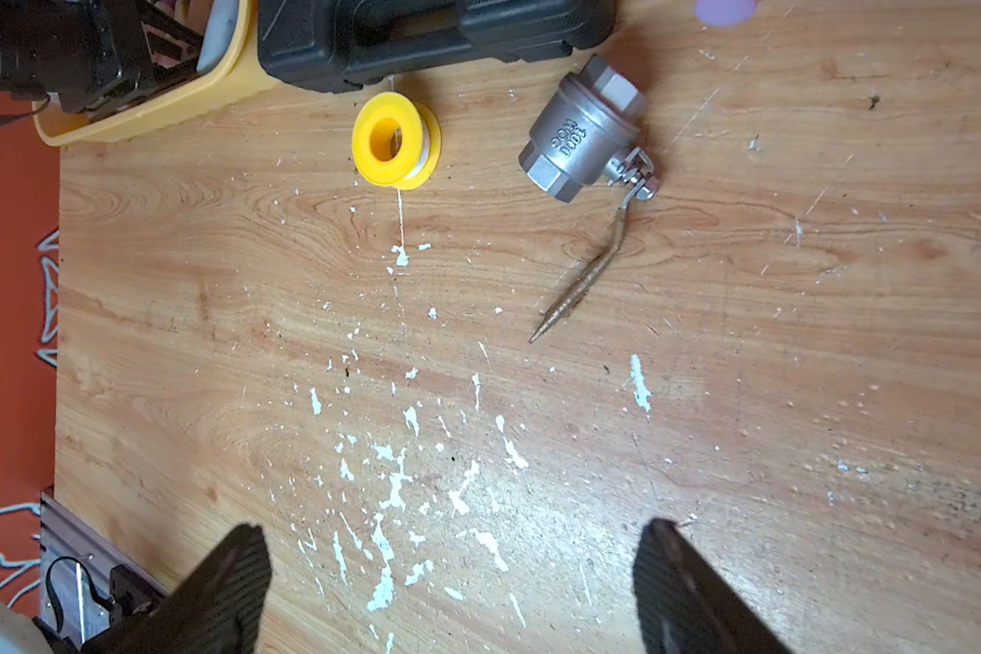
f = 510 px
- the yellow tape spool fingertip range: 11.9in
